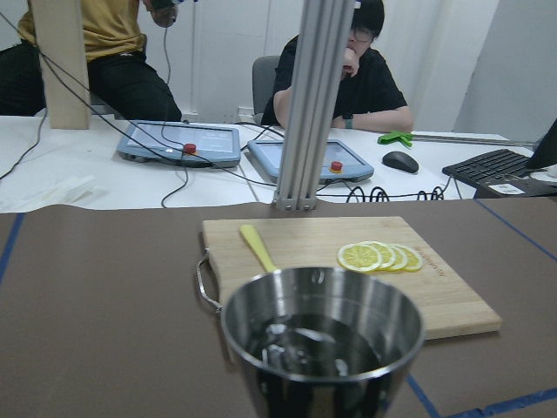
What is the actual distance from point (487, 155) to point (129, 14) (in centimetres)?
132.7

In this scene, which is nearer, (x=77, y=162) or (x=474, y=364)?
(x=474, y=364)

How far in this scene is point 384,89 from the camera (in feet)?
4.876

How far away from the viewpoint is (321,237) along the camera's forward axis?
1.905 ft

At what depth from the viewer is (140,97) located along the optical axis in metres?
1.305

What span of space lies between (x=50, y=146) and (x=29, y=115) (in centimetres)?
34.6

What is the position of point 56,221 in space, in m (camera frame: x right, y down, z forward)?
(-0.302, 0.014, 0.548)

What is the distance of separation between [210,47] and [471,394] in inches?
90.26

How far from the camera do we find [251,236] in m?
0.545

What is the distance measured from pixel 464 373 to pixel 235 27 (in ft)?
7.497

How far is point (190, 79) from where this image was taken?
2.371 meters

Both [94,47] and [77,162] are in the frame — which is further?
[94,47]

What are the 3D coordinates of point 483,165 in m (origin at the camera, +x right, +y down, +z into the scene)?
(0.637, -0.144, 1.260)

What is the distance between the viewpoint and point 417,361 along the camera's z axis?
0.432 meters

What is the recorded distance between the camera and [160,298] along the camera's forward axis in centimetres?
45.6

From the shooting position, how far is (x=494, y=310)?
527 millimetres

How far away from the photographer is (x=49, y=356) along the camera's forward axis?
372 millimetres

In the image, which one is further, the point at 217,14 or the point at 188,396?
the point at 217,14

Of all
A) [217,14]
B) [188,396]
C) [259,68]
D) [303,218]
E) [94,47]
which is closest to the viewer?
[188,396]

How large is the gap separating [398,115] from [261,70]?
0.650 m

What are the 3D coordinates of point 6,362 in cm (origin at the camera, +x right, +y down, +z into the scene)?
(-24.4, 13.6, 36.1)

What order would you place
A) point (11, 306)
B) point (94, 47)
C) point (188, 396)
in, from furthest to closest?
point (94, 47)
point (11, 306)
point (188, 396)

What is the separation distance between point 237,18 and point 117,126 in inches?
57.21
